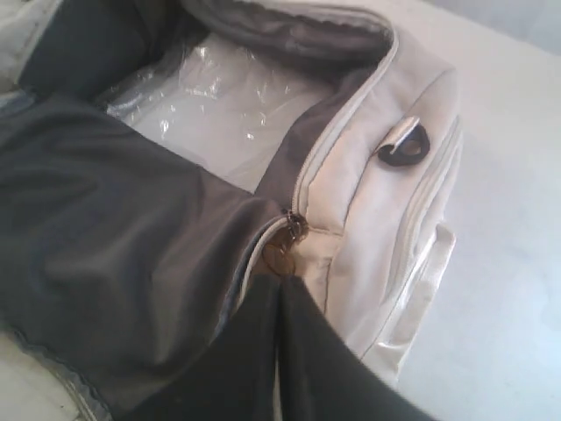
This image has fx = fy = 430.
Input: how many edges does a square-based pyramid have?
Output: eight edges
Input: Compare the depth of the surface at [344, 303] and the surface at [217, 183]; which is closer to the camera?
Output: The surface at [344, 303].
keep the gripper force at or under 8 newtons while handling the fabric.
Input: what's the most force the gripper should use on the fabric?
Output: 8 newtons
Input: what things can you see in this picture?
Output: a pale fabric bag lying open with a dark lining and a zipper, some clear plastic, a pale surface and the dark gripper.
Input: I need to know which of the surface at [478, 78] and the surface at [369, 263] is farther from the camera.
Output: The surface at [478, 78].
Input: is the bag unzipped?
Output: yes, it's open
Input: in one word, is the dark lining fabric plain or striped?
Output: plain
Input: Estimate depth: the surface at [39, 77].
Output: 41.4 cm.
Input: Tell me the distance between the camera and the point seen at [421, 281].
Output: 41.3 cm.
